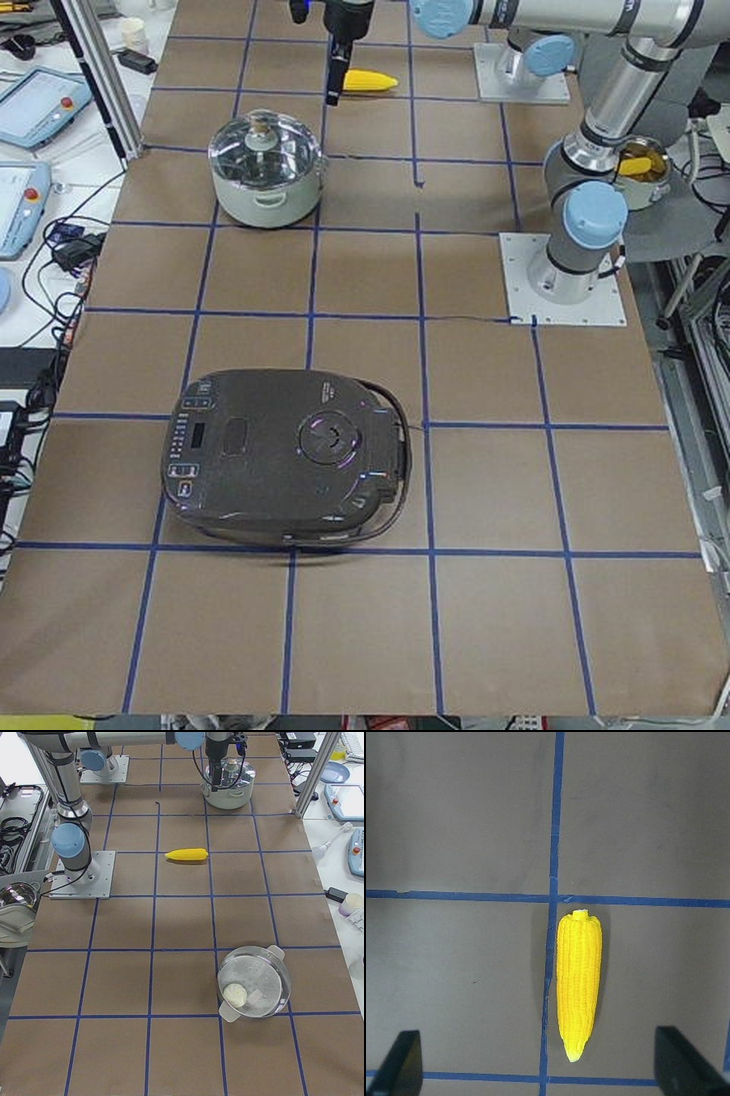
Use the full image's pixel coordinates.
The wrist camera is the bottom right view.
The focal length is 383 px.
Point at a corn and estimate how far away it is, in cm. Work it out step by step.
Position in the image: (578, 981)
Edge pixels: (579, 909), (579, 1059)
Size in the image = 1059 − 909 = 150 px
Actual size ≈ 18.1 cm
Distance = focal length × actual size / size in the image = 383 × 18.1 / 150 = 46.2 cm
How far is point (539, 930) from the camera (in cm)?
46.7
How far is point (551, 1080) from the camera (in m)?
0.495
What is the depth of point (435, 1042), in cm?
49.0
